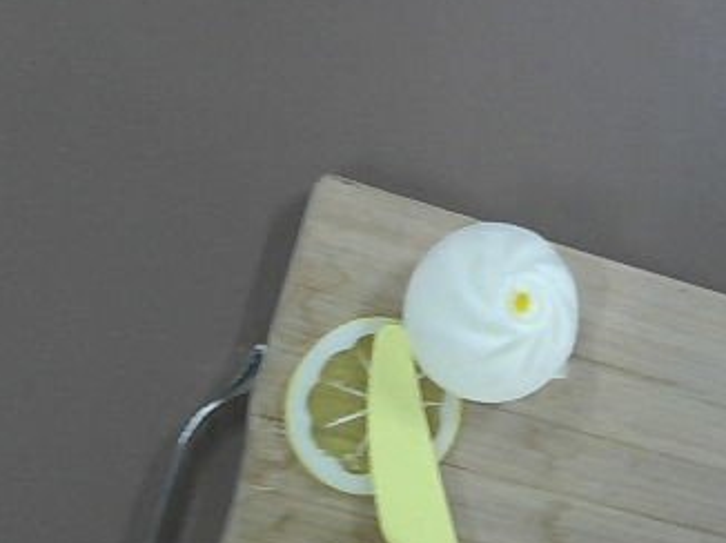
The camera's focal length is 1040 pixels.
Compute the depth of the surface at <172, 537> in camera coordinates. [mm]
342
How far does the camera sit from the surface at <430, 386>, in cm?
35.1
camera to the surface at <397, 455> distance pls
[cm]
34.2
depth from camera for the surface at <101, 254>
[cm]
35.2
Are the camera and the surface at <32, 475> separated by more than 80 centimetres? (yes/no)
No
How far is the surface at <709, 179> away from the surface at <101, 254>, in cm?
23.1
